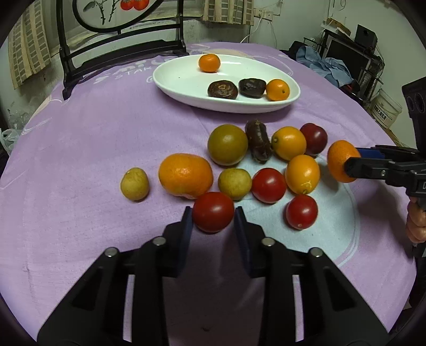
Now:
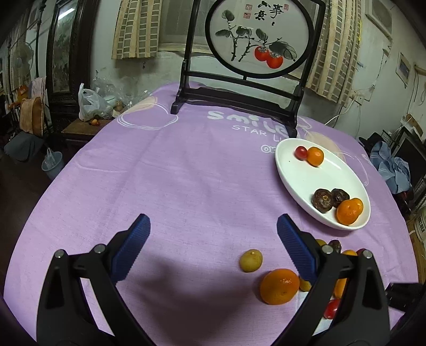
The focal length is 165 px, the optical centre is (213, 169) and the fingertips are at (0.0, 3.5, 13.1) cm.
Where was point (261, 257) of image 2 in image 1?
[143, 174]
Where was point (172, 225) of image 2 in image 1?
[61, 187]
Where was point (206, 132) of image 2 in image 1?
[90, 94]
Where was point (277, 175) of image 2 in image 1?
[162, 93]
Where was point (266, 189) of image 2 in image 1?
[152, 110]
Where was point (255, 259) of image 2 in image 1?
[132, 177]
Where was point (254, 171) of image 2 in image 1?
[136, 101]
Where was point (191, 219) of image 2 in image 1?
[74, 172]
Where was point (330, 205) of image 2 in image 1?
[235, 92]
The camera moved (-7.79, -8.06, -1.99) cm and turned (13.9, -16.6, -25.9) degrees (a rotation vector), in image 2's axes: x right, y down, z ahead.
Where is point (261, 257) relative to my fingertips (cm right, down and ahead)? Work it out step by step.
Match in image 1: (143, 174)
Lens distortion: too large to triangulate
Depth ~ 15.8 cm
Right of the camera ~ 5.4 cm
Down from the camera ~ 9.9 cm
Offset = (right, down, depth) - fingertips = (5.4, 9.9, 15.8) - (0.0, 3.5, 13.1) = (5.4, 6.4, 2.7) cm
Between the fingers? no
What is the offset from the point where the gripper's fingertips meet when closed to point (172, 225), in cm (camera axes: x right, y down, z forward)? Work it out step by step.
Match in image 1: (61, 187)
Lens distortion: too large to triangulate
Depth ~ 18.7 cm
Right of the camera ~ -4.9 cm
Down from the camera ~ 6.8 cm
Offset = (right, down, depth) - fingertips = (-4.9, 6.8, 18.7) - (0.0, 3.5, 13.1) = (-4.9, 3.3, 5.6) cm
Between the fingers? no
